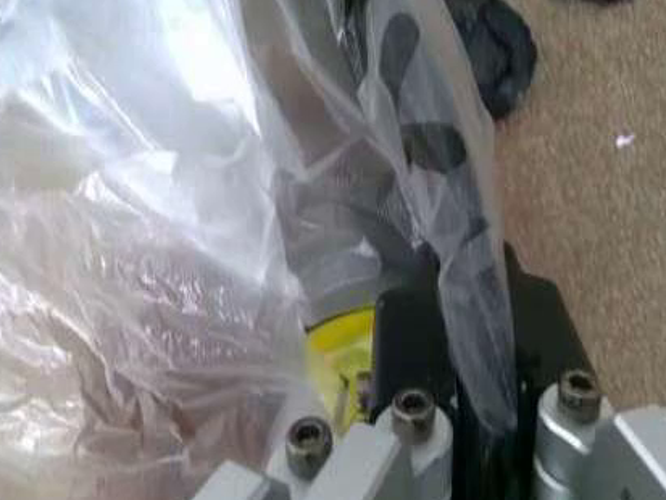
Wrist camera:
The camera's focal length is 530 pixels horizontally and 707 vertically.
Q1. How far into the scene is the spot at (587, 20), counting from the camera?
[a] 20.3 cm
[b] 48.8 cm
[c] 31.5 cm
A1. c

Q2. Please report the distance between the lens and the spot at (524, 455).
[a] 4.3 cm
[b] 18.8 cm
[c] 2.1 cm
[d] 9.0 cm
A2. d

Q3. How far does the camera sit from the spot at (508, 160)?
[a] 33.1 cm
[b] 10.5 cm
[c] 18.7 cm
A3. a

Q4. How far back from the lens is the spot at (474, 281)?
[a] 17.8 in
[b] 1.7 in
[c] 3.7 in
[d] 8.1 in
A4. c

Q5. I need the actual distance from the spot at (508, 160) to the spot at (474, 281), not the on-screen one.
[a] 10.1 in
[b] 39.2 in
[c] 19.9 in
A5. a

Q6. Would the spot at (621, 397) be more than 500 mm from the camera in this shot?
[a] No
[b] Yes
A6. a

